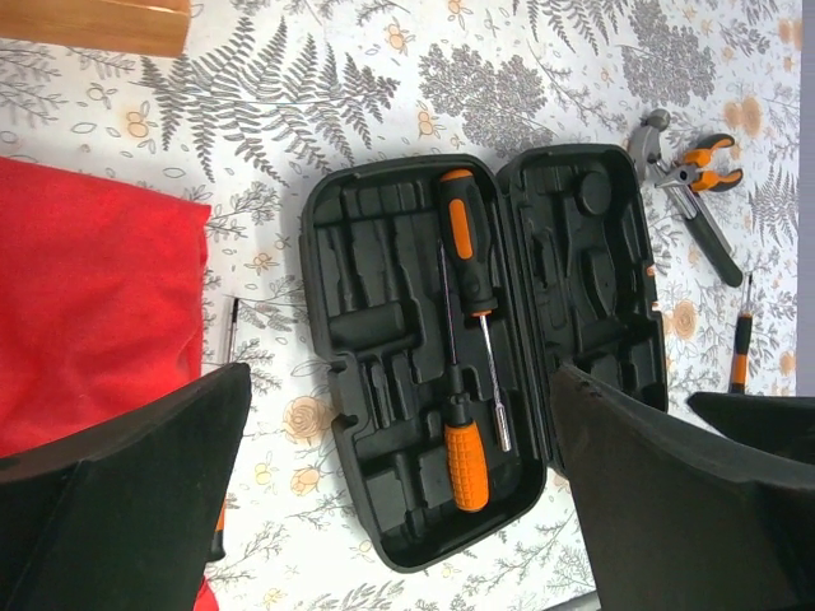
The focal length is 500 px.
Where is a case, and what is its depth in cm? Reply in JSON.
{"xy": [569, 260], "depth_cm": 39.5}
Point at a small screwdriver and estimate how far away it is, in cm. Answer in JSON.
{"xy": [745, 317], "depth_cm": 54.9}
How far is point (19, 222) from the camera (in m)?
0.219
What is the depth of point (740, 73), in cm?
55.1
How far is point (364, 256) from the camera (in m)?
0.296
